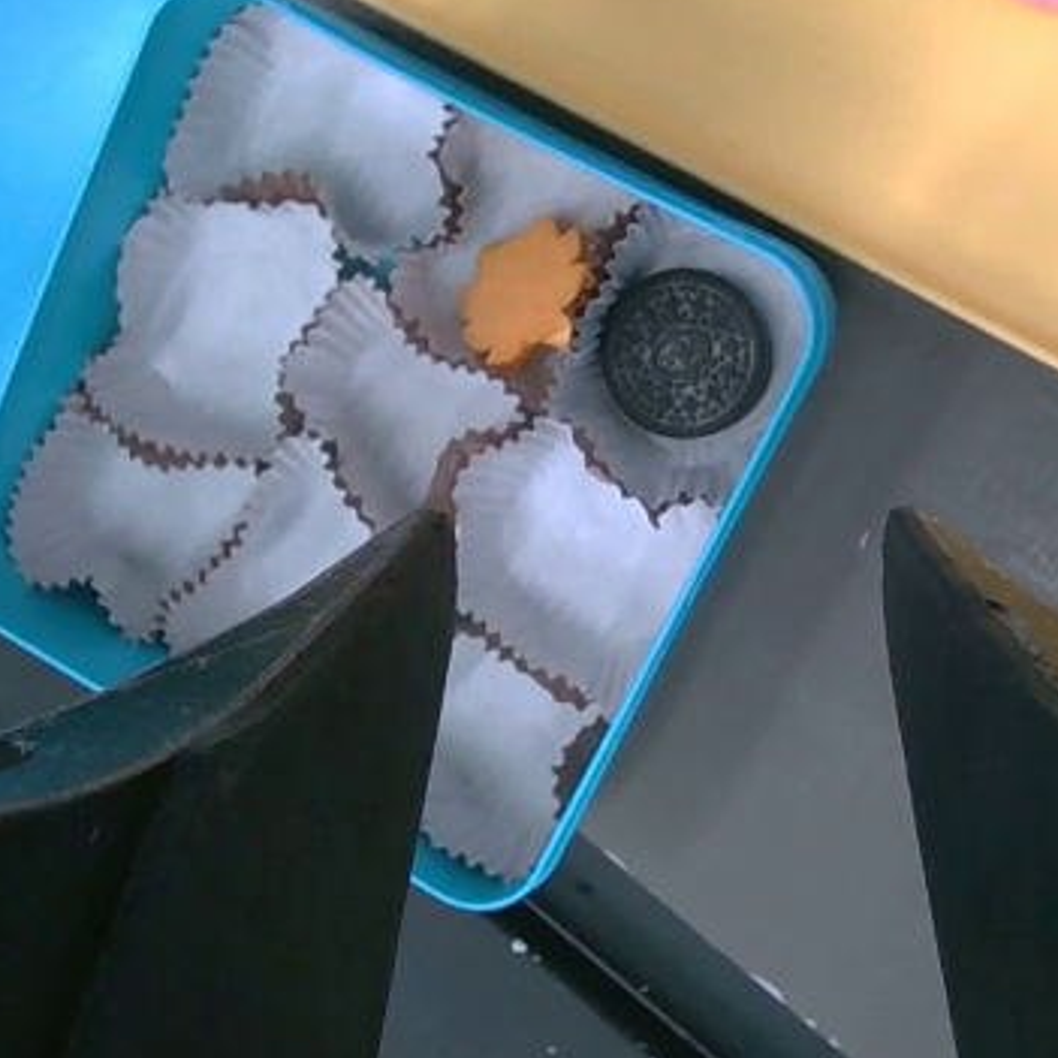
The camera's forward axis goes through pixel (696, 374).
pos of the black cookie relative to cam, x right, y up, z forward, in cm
-0.3, 0.7, 32.0
